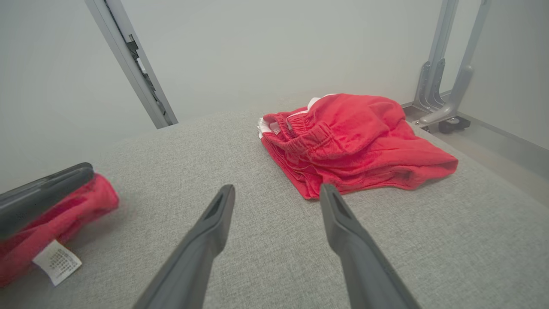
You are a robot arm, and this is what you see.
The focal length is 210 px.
Of the two, the spot at pixel (279, 209) and the spot at pixel (152, 156), the one nearest the camera is the spot at pixel (279, 209).
In this photo, of the spot at pixel (365, 80) and the spot at pixel (167, 190), the more distant one is the spot at pixel (365, 80).
Between the spot at pixel (360, 119) and the spot at pixel (408, 197), the greater distance from the camera belongs to the spot at pixel (360, 119).
The distance from the camera to the spot at pixel (328, 179) is 17.9 cm.
The actual distance between the spot at pixel (365, 80) and the spot at pixel (152, 156) is close to 78.0 cm.
